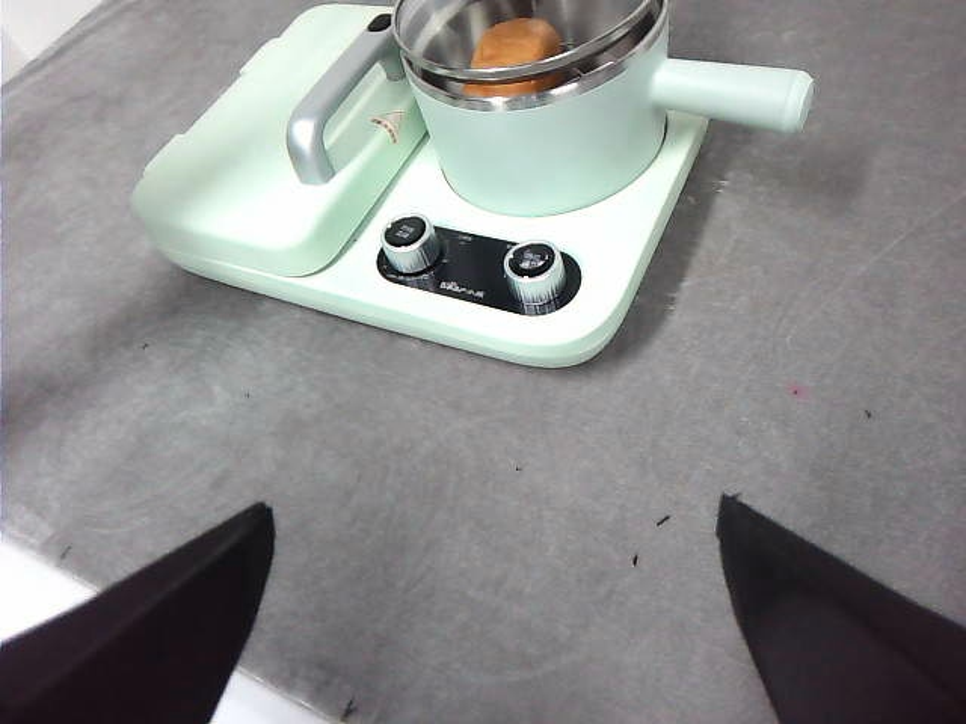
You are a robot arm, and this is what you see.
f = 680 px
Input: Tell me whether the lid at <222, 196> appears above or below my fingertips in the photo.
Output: above
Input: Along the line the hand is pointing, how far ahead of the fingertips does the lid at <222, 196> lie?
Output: 0.354 m
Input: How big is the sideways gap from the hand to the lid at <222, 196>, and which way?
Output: 0.179 m left
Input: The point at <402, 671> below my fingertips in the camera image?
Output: yes
